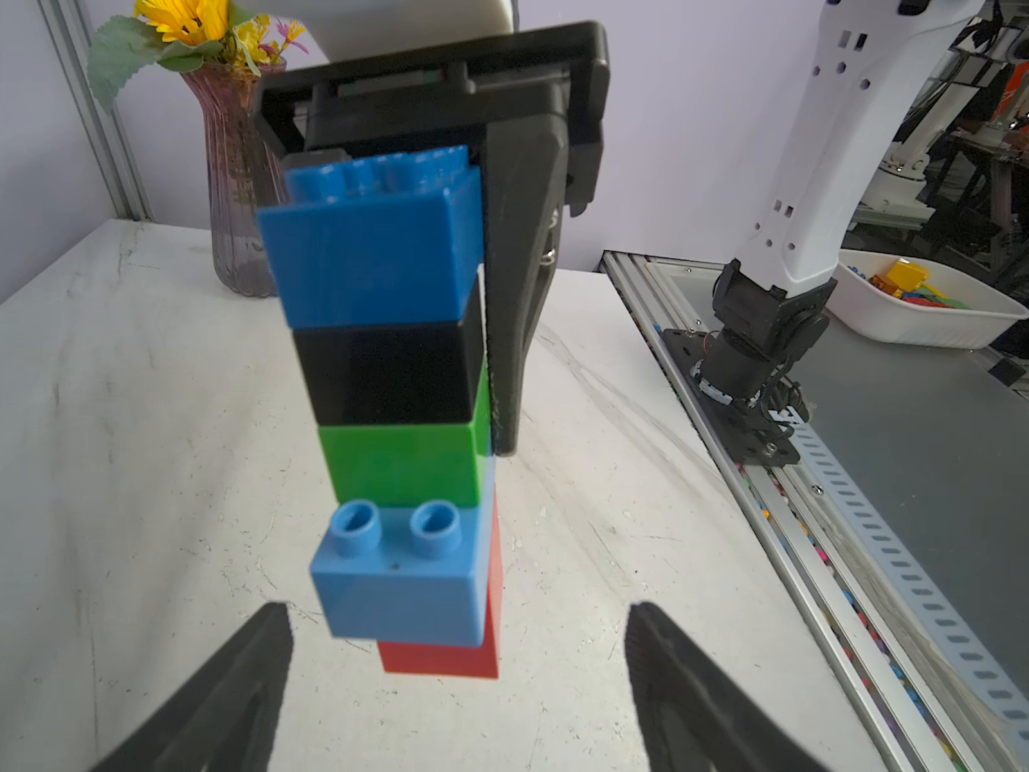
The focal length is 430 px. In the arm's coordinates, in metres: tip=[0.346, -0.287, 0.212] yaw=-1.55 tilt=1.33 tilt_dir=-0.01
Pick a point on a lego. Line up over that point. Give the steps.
Lego: pixel (375, 239)
Going straight down, the gripper lands at: (469, 625)
Error right in the image ≈ -0.022 m
Error up in the image ≈ 0.029 m
Image right, in the arm's axes = (cos(yaw), sin(yaw)) = (cos(-1.55), sin(-1.55)) = (0.021, -1.000)
Image up, in the arm's axes = (-sin(yaw), cos(yaw)) = (1.000, 0.021)
Move = error right · image right + error up · image up = -0.022 · (0.021, -1.000) + 0.029 · (1.000, 0.021) = (0.029, 0.023) m
Target = tip + move = (0.346, -0.287) + (0.029, 0.023) = (0.375, -0.264) m
Length of the move = √(0.029² + 0.023²) = 0.037 m
Lined up to begin with (within 0.02 m)? 0.037 ≥ 0.02, so no
